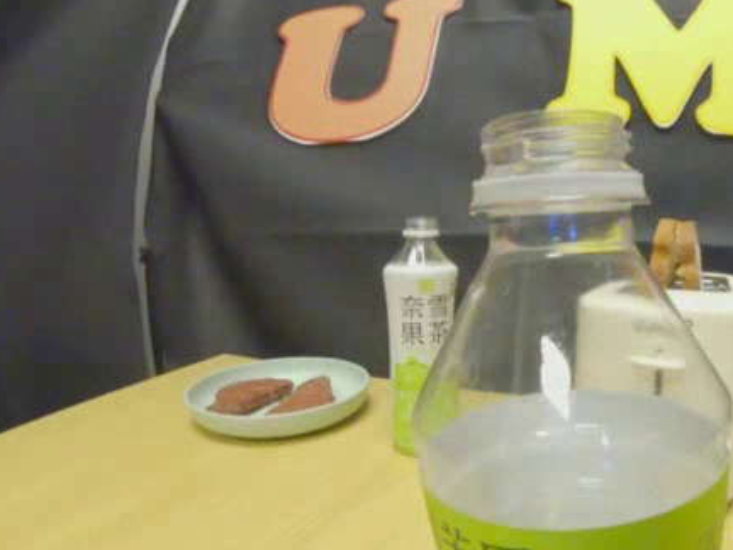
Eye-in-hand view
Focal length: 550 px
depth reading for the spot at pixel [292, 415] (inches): 20.7
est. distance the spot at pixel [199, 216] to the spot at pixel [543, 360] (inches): 36.7
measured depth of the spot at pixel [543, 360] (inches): 3.6
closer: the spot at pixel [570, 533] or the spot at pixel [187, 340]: spot at pixel [570, 533]
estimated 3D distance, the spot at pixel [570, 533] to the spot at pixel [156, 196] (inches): 41.3
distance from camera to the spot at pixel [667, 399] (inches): 3.3
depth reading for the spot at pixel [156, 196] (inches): 39.1
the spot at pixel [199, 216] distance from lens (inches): 37.3
